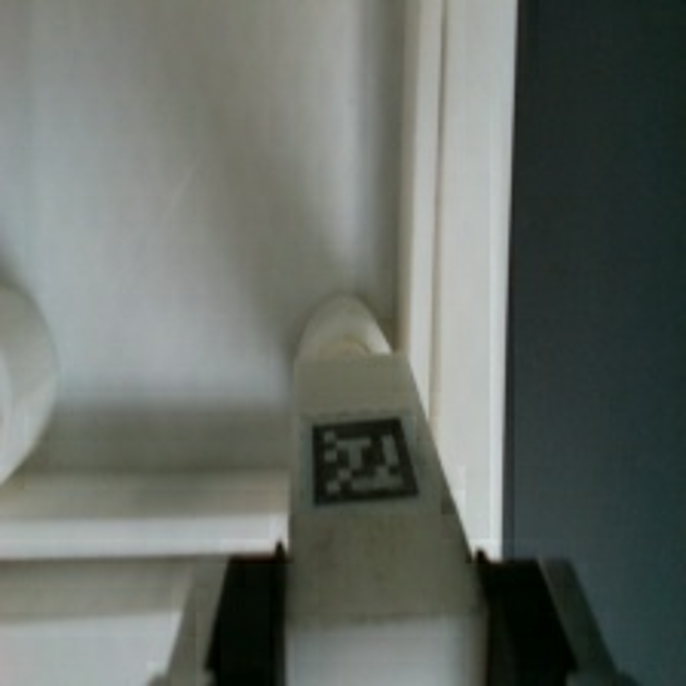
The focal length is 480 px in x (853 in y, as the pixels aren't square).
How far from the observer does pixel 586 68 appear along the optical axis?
17.1cm

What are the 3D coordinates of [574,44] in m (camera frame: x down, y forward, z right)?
(-0.058, 0.170, 0.079)

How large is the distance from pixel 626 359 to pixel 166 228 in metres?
0.168

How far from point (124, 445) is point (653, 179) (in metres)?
0.196

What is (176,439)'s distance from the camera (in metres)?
0.168

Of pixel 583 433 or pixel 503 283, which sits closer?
pixel 503 283

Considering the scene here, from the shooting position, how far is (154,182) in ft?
0.533

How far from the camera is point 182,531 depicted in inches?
5.71

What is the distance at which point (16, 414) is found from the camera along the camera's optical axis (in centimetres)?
14.2

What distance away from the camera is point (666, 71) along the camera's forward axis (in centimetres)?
17.3

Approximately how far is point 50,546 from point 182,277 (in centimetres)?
6.0

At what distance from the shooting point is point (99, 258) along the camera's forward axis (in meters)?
0.163

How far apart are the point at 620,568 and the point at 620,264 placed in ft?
0.217

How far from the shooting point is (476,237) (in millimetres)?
145

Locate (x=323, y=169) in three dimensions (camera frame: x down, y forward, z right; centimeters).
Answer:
(-3.2, 16.6, -0.9)

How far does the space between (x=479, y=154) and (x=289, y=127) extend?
0.208 feet

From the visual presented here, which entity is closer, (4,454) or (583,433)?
(4,454)

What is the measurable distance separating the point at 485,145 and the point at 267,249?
7.4cm

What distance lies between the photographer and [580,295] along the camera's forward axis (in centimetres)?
17.8

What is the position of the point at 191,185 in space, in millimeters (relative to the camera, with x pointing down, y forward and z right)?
(-29, 163, -53)

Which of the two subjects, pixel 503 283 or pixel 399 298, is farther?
pixel 399 298
